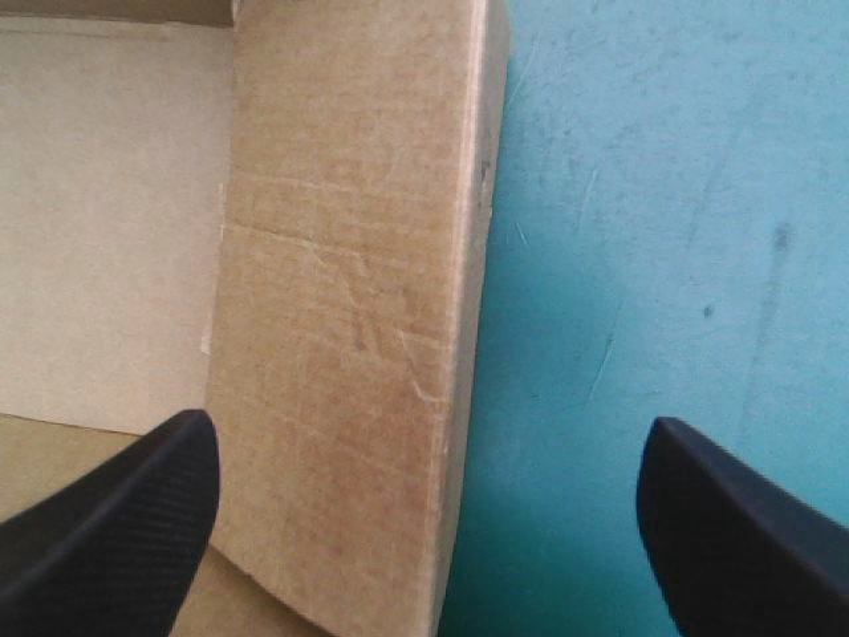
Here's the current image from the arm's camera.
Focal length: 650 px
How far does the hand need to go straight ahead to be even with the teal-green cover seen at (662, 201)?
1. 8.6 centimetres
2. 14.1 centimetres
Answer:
2. 14.1 centimetres
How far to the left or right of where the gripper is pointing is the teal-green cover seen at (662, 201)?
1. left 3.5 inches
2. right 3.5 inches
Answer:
2. right 3.5 inches
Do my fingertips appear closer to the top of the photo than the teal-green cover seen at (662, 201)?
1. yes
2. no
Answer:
2. no
